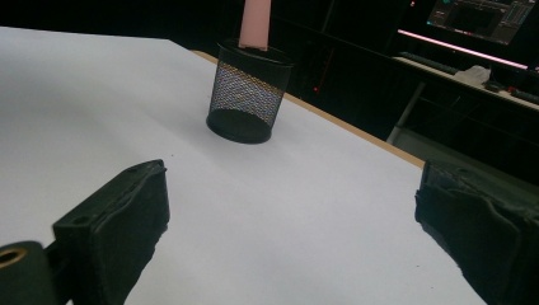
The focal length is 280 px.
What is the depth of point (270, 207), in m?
0.234
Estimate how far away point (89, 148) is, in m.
0.235
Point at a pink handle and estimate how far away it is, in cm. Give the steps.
Pixel: (254, 22)
Endpoints: (242, 23), (268, 25)
Apparent span = √((268 - 242)² + (25 - 23)²) = 26 px
True span ≈ 2.7 cm
Depth = focal length × true span / apparent span = 280 × 2.7 / 26 = 29.1 cm
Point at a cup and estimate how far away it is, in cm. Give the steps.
Pixel: (247, 99)
Endpoints: (213, 86), (282, 101)
Apparent span = √((282 - 213)² + (101 - 86)²) = 71 px
True span ≈ 7.8 cm
Depth = focal length × true span / apparent span = 280 × 7.8 / 71 = 30.8 cm
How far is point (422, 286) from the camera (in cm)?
20.4
